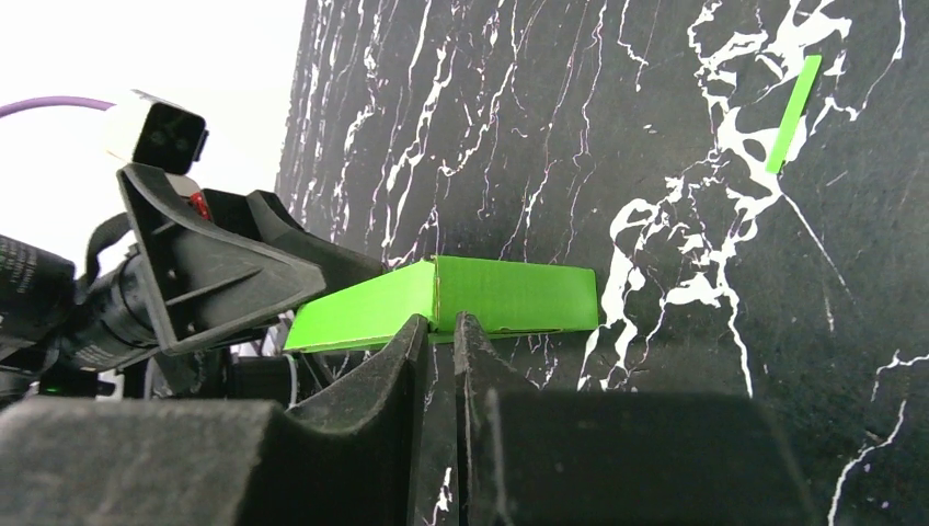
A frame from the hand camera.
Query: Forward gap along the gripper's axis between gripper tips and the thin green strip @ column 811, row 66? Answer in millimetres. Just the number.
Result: 52
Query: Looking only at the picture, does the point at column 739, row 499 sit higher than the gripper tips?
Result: no
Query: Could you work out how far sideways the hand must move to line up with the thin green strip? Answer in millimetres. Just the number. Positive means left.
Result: -111
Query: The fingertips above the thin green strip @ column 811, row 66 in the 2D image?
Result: no
